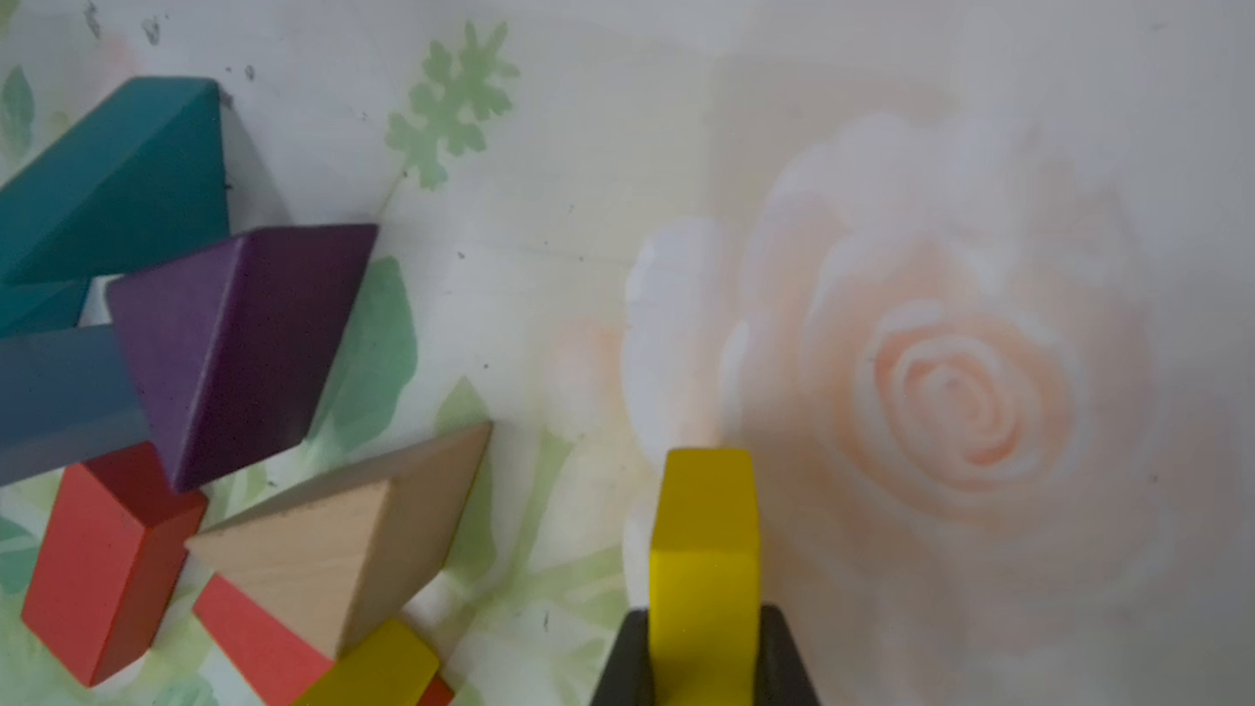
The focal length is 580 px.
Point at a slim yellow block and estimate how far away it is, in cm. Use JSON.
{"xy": [695, 697], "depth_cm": 7.4}
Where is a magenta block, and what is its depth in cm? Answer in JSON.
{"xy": [227, 318], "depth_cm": 11.4}
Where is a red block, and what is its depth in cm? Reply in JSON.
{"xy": [112, 549], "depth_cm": 15.3}
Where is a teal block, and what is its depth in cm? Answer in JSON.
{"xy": [118, 199], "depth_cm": 12.6}
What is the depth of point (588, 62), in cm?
11.7
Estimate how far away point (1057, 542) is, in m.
0.106
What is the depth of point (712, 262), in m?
0.116
